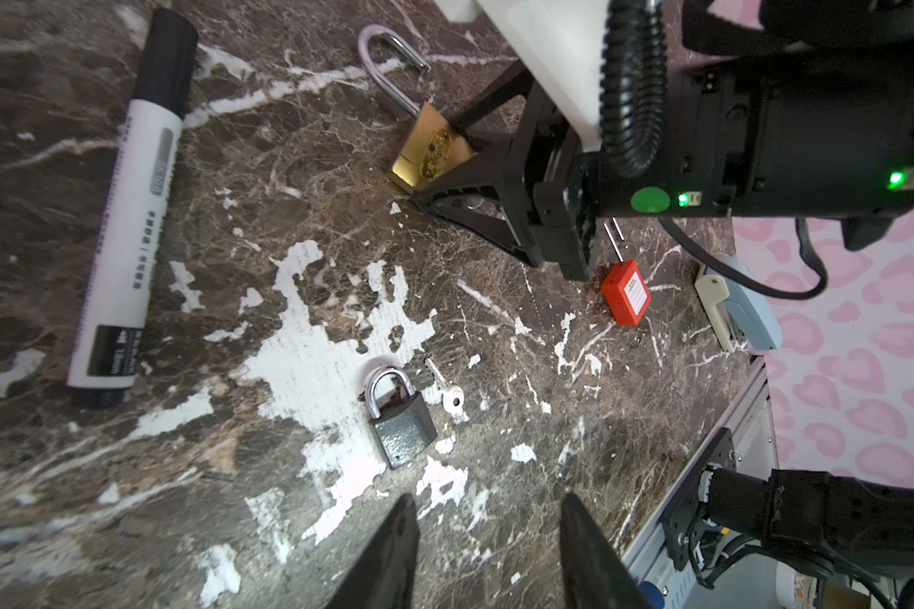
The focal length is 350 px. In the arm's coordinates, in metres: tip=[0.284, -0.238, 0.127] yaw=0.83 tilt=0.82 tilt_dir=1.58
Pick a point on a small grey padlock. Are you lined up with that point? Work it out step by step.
Small grey padlock: at (403, 422)
Spot straight below the gripper: (341, 426)
Offset right in the picture ~ 0.029 m
Offset up in the picture ~ -0.001 m
Picture right, in the arm's axes = (cos(yaw), sin(yaw)) = (cos(0.83), sin(0.83)) = (0.675, 0.738)
Picture up, in the arm's axes = (-sin(yaw), cos(yaw)) = (-0.738, 0.675)
Move = offset right * picture right + offset up * picture up = 0.029 * (0.675, 0.738) + (-0.001) * (-0.738, 0.675) = (0.020, 0.021) m
Goal = tip + move = (0.284, -0.238) + (0.020, 0.021) = (0.304, -0.217) m
Length of the move = sqrt(0.020**2 + 0.021**2) = 0.029 m
Lined up (within 0.02 m)? 0.029 >= 0.02, so no
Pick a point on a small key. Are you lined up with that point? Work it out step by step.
Small key: at (452, 392)
Spot straight below the gripper: (341, 426)
Offset right in the picture ~ 0.068 m
Offset up in the picture ~ 0.010 m
Picture right, in the arm's axes = (cos(yaw), sin(yaw)) = (cos(0.83), sin(0.83)) = (0.675, 0.738)
Picture up, in the arm's axes = (-sin(yaw), cos(yaw)) = (-0.738, 0.675)
Move = offset right * picture right + offset up * picture up = 0.068 * (0.675, 0.738) + 0.010 * (-0.738, 0.675) = (0.039, 0.057) m
Goal = tip + move = (0.284, -0.238) + (0.039, 0.057) = (0.323, -0.181) m
Length of the move = sqrt(0.039**2 + 0.057**2) = 0.069 m
Lined up (within 0.02 m)? 0.069 >= 0.02, so no
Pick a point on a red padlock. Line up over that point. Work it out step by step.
Red padlock: at (624, 289)
Spot straight below the gripper: (341, 426)
Offset right in the picture ~ 0.239 m
Offset up in the picture ~ 0.082 m
Picture right, in the arm's axes = (cos(yaw), sin(yaw)) = (cos(0.83), sin(0.83)) = (0.675, 0.738)
Picture up, in the arm's axes = (-sin(yaw), cos(yaw)) = (-0.738, 0.675)
Move = offset right * picture right + offset up * picture up = 0.239 * (0.675, 0.738) + 0.082 * (-0.738, 0.675) = (0.101, 0.232) m
Goal = tip + move = (0.284, -0.238) + (0.101, 0.232) = (0.385, -0.006) m
Length of the move = sqrt(0.101**2 + 0.232**2) = 0.253 m
Already lined up (within 0.02 m)? 0.253 >= 0.02, so no
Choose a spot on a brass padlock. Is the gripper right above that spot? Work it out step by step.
Brass padlock: at (434, 150)
Spot straight below the gripper: (341, 426)
Offset right in the picture ~ 0.043 m
Offset up in the picture ~ 0.145 m
Picture right, in the arm's axes = (cos(yaw), sin(yaw)) = (cos(0.83), sin(0.83)) = (0.675, 0.738)
Picture up, in the arm's axes = (-sin(yaw), cos(yaw)) = (-0.738, 0.675)
Move = offset right * picture right + offset up * picture up = 0.043 * (0.675, 0.738) + 0.145 * (-0.738, 0.675) = (-0.078, 0.130) m
Goal = tip + move = (0.284, -0.238) + (-0.078, 0.130) = (0.206, -0.108) m
Length of the move = sqrt((-0.078)**2 + 0.130**2) = 0.152 m
Lined up (within 0.02 m)? 0.152 >= 0.02, so no
